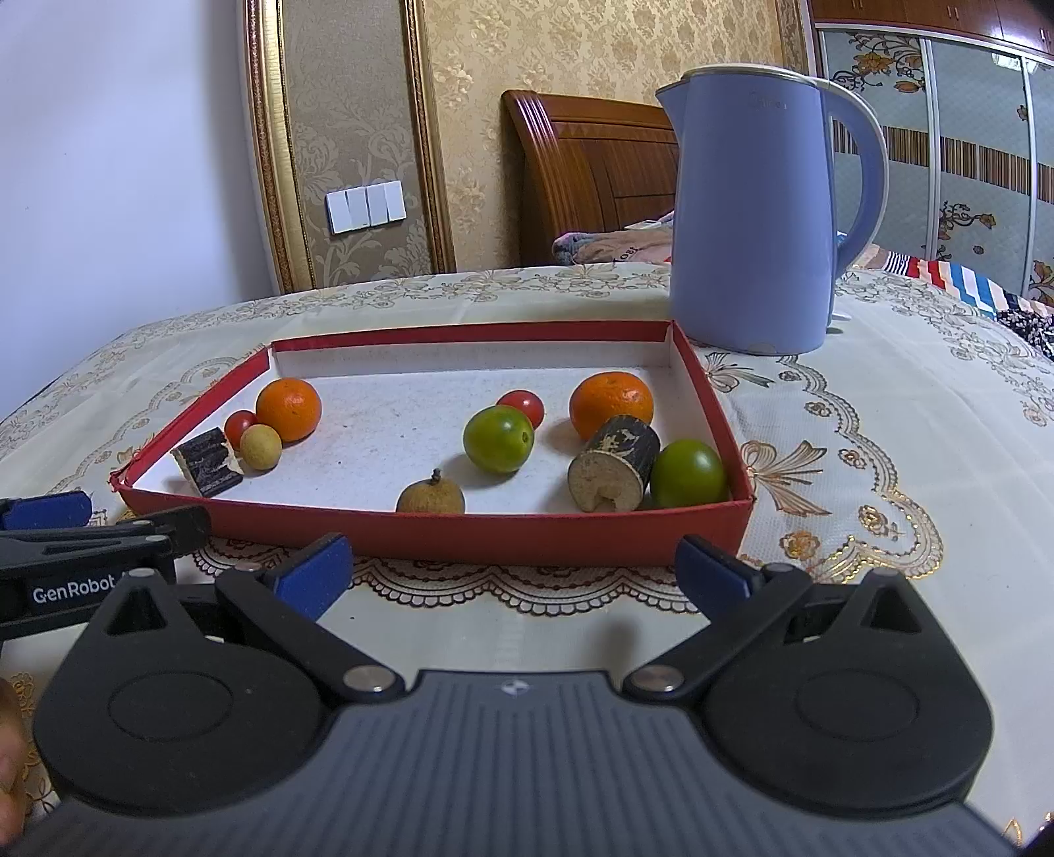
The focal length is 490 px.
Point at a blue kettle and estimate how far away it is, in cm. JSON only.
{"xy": [759, 257], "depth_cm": 32.9}
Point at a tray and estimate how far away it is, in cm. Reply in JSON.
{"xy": [400, 394], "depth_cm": 33.7}
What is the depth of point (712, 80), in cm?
28.6
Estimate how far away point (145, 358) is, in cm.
51.8
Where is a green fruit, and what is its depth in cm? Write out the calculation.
Location: (499, 436)
Opposite edges: (468, 423), (529, 454)
Size in the image = √((529 − 468)² + (454 − 423)²) = 68 px
Real size ≈ 3.3 cm
Distance = focal length × real size / size in the image = 490 × 3.3 / 68 = 23.8 cm
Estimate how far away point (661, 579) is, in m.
0.180
